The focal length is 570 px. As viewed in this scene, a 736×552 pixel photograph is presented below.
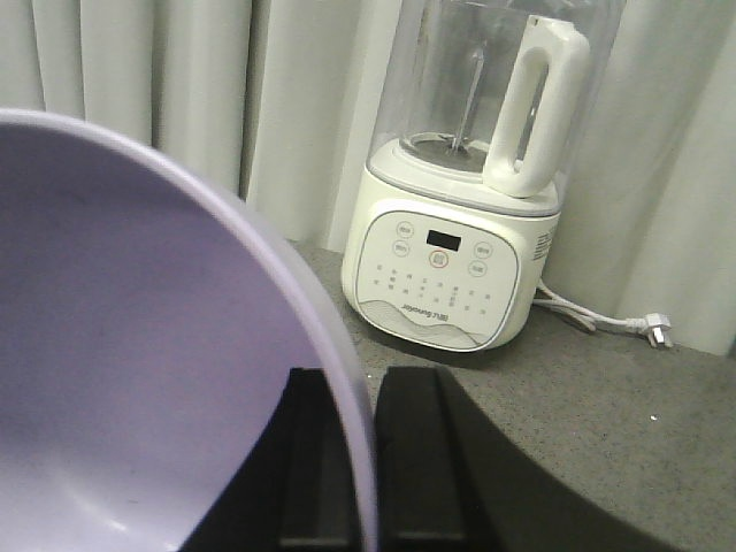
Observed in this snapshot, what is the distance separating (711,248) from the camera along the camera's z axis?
649mm

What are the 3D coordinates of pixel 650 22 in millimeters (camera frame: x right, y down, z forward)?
(280, -235, 579)

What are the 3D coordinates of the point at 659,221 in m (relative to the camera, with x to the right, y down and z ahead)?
(0.331, -0.040, 0.661)

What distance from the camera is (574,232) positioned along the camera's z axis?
678 millimetres

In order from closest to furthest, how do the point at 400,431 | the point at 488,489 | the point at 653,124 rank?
the point at 488,489 < the point at 400,431 < the point at 653,124

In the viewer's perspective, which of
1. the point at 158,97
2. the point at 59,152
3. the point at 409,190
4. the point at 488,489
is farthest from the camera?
the point at 158,97

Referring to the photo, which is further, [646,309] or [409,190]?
[646,309]

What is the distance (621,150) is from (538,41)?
0.695 ft

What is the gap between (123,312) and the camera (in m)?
0.157

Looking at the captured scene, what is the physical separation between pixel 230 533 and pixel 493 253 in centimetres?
45.9

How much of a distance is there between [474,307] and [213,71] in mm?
436

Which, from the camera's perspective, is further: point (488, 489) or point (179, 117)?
point (179, 117)

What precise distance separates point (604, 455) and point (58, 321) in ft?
1.523

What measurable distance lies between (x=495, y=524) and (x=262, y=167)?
705 mm

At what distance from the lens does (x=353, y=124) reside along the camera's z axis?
27.46 inches

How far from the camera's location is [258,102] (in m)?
0.739

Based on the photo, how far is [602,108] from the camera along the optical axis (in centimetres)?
61.8

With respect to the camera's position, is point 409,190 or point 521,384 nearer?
point 409,190

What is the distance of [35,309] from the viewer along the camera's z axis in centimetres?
15.4

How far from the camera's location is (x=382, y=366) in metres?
0.551

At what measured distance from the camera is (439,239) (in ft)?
1.688

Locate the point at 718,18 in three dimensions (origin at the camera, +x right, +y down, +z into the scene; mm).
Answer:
(353, -241, 585)

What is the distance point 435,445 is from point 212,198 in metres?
0.054
